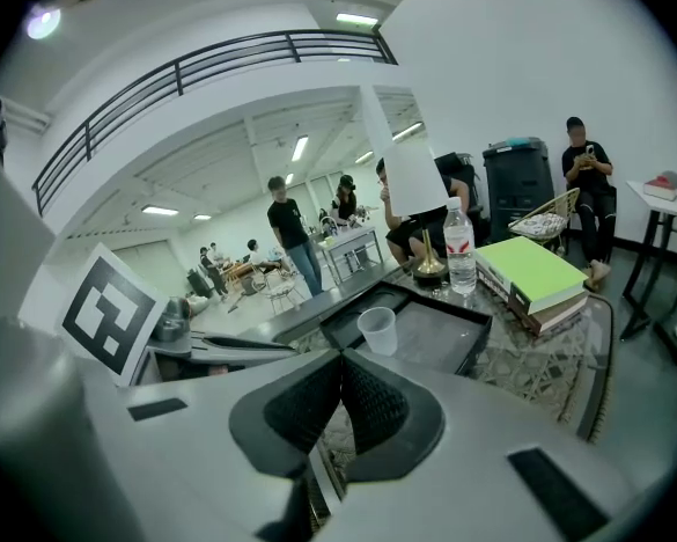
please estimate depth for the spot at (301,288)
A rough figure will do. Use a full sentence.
The distance from the camera to the spot at (301,288) is 3.0 m.
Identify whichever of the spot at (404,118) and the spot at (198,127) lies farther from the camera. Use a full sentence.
For the spot at (404,118) versus the spot at (198,127), the deeper object is the spot at (404,118).
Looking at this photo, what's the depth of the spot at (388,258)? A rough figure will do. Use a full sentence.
From the viewpoint of this photo, the spot at (388,258) is 2.6 m away.
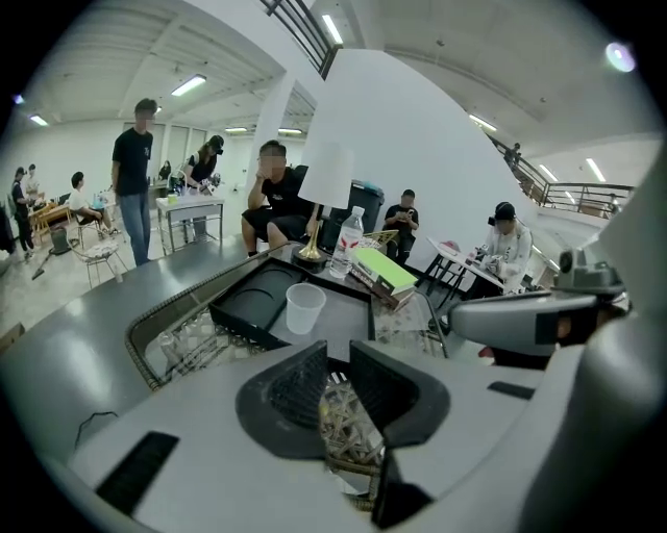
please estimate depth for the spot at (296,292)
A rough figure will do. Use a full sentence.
The distance from the camera to the spot at (296,292) is 0.3 m.
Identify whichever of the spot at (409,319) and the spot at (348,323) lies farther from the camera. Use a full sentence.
For the spot at (409,319) versus the spot at (348,323), the deeper object is the spot at (409,319).
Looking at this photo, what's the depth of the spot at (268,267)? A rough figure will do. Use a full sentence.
From the viewpoint of this photo, the spot at (268,267) is 0.4 m away.
